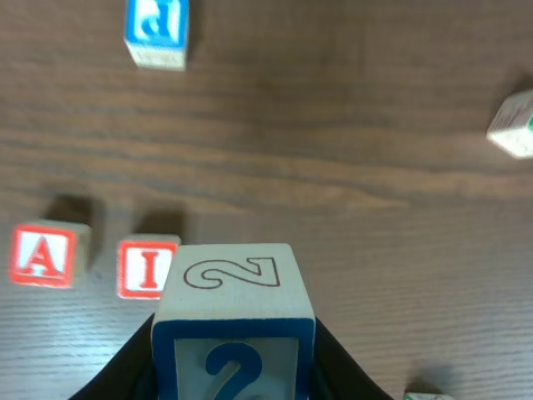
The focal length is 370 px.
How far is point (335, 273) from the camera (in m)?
0.230
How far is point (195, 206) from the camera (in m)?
0.219
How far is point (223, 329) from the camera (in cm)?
6.9
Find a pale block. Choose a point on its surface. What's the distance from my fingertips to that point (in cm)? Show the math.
Where the fingertips would meet: pixel (226, 331), depth ≈ 9.5 cm
Pale block: pixel (233, 323), depth ≈ 6.9 cm
Forward = object depth − fingertip depth = 6.9 − 9.5 = -2.6 cm
Right of the fingertips ≈ 0.2 cm
Down from the fingertips ≈ -1.1 cm
Distance = √(forward² + right² + down²) = √((-2.6)² + 0.2² + (-1.1)²) = 2.8 cm
